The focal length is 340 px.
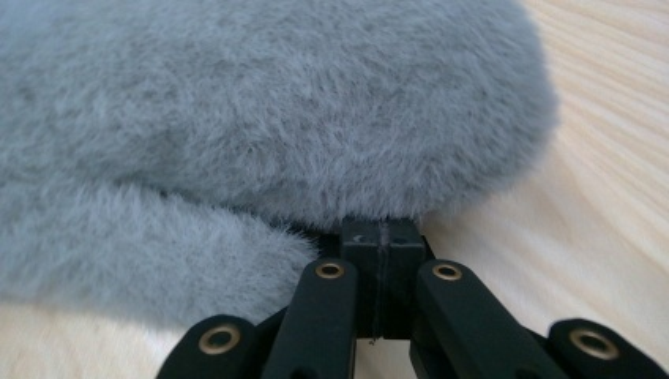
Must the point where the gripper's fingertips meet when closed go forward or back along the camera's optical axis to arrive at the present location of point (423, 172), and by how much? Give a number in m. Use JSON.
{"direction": "back", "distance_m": 0.030}

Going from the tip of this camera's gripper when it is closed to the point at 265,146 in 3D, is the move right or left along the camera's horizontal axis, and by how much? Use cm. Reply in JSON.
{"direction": "left", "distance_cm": 2.5}

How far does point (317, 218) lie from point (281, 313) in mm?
26

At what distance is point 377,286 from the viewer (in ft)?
0.252

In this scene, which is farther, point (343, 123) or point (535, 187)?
point (535, 187)

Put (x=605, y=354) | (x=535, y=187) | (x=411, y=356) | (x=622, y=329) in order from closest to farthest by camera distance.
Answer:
1. (x=605, y=354)
2. (x=411, y=356)
3. (x=622, y=329)
4. (x=535, y=187)

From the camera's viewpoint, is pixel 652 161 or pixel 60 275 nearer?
pixel 60 275

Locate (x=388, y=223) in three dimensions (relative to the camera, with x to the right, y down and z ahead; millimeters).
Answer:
(14, 8, 85)

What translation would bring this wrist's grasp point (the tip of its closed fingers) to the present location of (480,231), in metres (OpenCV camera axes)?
(0.044, 0.009, 0.010)

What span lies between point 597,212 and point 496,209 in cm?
3.5

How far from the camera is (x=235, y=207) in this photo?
0.088 meters

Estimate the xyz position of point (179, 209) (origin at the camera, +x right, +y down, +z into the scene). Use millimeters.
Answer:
(-39, 5, 87)

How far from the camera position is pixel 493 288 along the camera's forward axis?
114mm

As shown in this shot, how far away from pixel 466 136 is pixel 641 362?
50 millimetres

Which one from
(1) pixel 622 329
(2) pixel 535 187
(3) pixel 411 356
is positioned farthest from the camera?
(2) pixel 535 187

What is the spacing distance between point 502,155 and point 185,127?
0.246 ft

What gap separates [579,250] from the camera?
117mm

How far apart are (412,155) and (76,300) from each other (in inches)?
3.63

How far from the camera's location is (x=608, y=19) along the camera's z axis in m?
0.161

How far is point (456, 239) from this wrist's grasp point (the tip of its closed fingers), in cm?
3.8

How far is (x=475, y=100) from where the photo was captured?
80 mm

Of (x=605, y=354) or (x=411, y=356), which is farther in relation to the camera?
(x=411, y=356)

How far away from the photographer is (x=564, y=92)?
14.6cm

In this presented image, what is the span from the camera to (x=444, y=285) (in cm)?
6.5

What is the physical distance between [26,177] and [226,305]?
57 millimetres

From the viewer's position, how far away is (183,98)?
0.078 meters

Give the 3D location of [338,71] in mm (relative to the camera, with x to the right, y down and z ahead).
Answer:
(1, -27, 78)
